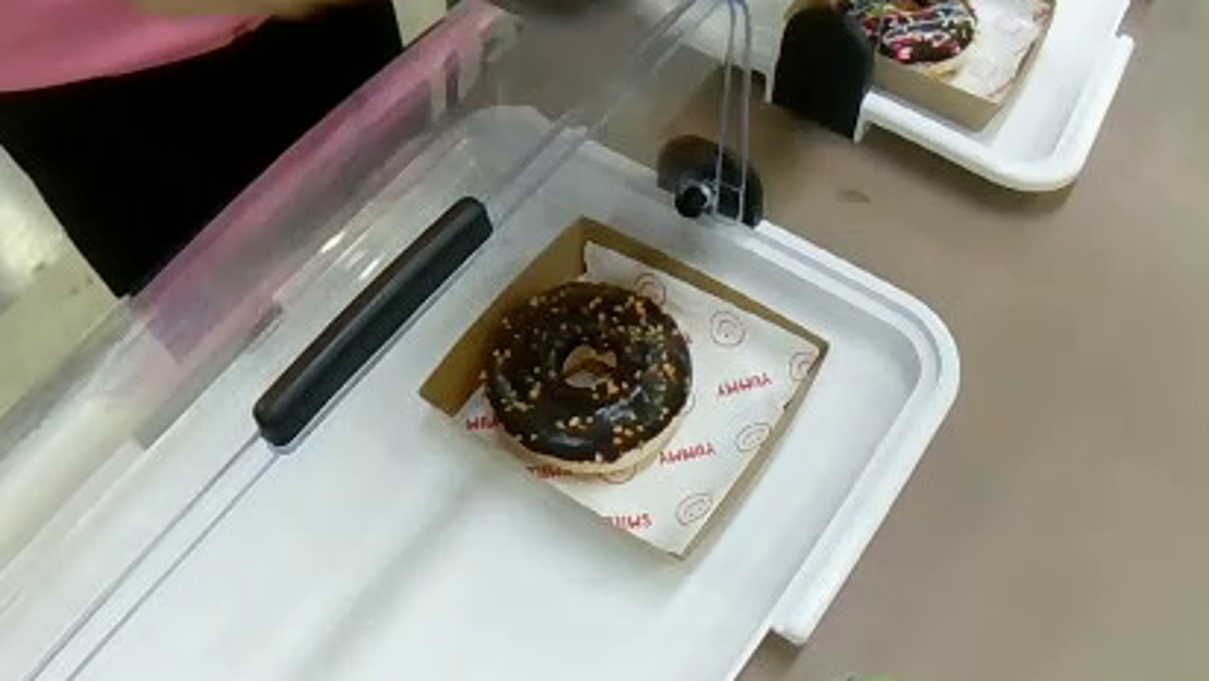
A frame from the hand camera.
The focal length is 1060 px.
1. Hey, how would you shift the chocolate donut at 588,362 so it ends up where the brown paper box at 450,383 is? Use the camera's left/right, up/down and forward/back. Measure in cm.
6.3 cm to the left, 0.9 cm down, 0.0 cm forward.
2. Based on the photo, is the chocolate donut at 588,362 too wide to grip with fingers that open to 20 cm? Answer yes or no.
No.
